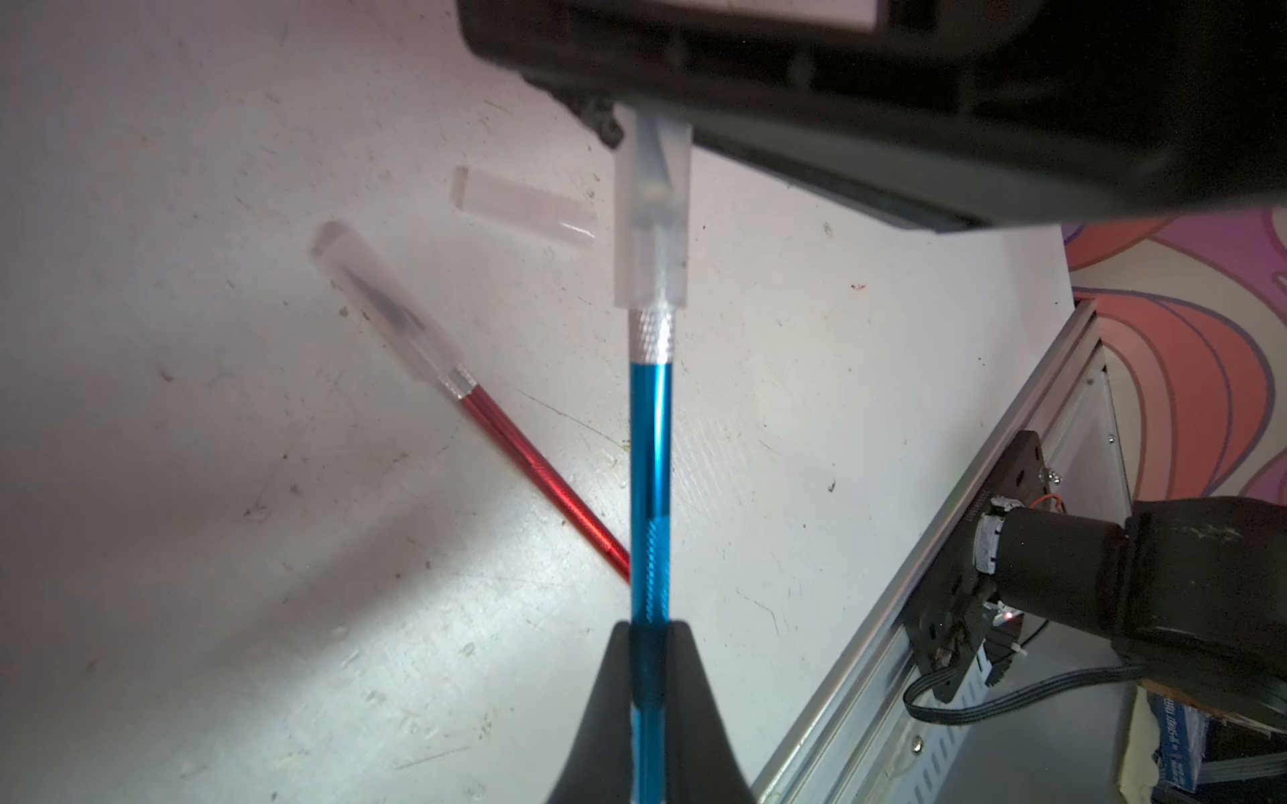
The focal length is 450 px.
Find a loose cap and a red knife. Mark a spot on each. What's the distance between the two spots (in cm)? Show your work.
Loose cap: pixel (525, 205), depth ≈ 14.3 cm
Red knife: pixel (543, 480), depth ≈ 14.4 cm
Difference across the image ≈ 8.2 cm
Depth difference = 14.4 − 14.3 = 0.1 cm
Total distance = √(difference across the image² + depth difference²) = √(8.2² + 0.1²) = 8.2 cm
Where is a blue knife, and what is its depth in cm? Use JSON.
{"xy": [649, 453], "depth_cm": 8.5}
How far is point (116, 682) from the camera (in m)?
0.097
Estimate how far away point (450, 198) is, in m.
0.133
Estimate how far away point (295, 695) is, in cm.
11.4
